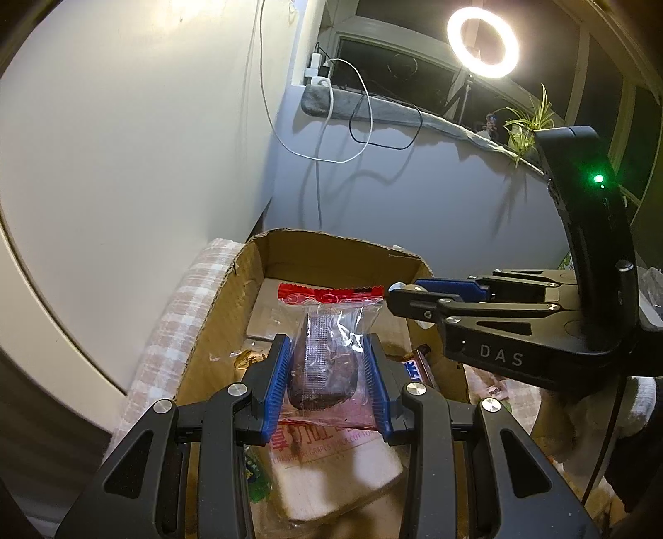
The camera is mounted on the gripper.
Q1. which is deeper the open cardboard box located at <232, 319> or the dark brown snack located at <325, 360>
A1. open cardboard box

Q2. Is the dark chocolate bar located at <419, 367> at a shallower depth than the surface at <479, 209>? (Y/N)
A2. Y

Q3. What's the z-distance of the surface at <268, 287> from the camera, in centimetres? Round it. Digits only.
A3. 26

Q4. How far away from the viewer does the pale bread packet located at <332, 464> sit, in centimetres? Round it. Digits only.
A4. 11

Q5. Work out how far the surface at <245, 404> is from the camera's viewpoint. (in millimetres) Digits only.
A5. 71

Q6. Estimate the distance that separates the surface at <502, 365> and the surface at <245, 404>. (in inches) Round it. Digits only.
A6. 4

